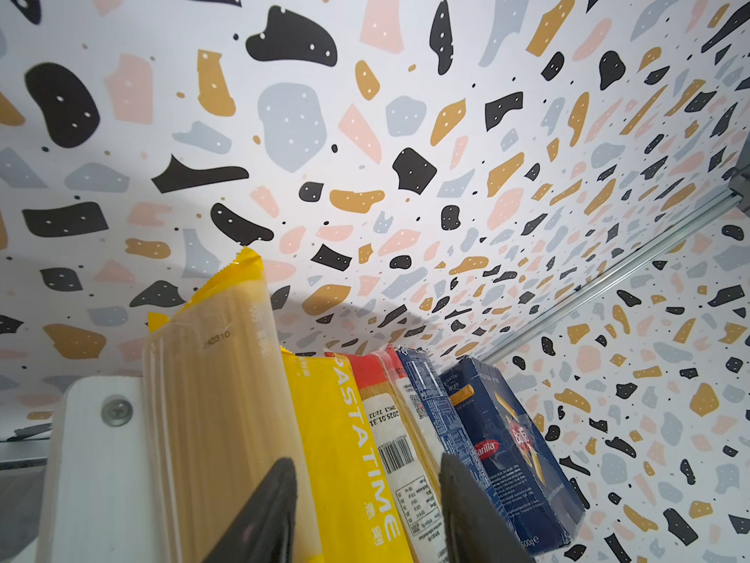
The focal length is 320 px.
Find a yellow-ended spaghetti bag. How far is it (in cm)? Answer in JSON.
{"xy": [222, 417], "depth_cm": 13.7}
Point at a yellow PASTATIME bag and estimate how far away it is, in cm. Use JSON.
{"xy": [363, 534], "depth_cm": 18.1}
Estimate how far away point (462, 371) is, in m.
0.387
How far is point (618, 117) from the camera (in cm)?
35.9
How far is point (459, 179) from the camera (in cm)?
33.2
